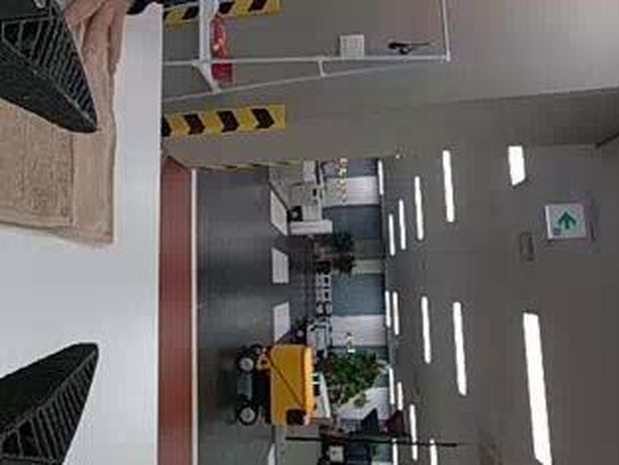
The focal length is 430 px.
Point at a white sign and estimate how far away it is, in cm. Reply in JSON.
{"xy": [564, 214], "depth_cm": 279.6}
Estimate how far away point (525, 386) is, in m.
3.990
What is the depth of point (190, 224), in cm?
320.0
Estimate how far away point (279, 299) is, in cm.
754.2
